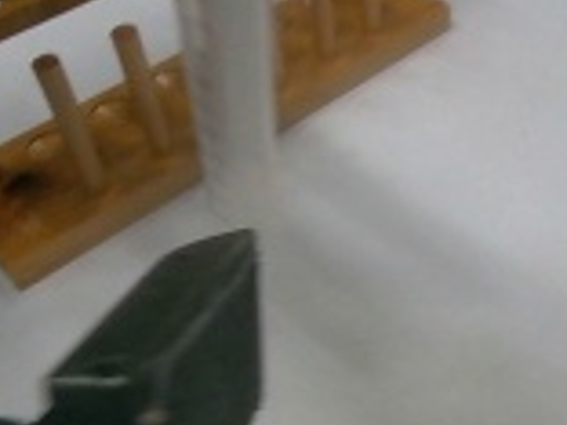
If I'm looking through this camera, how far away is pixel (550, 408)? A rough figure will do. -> approximately 10 inches
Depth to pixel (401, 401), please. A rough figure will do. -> approximately 10 inches
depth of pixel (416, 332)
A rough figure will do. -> approximately 11 inches
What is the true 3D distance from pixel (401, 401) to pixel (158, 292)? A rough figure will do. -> approximately 7 inches
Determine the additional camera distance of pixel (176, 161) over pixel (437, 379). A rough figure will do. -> approximately 3 inches
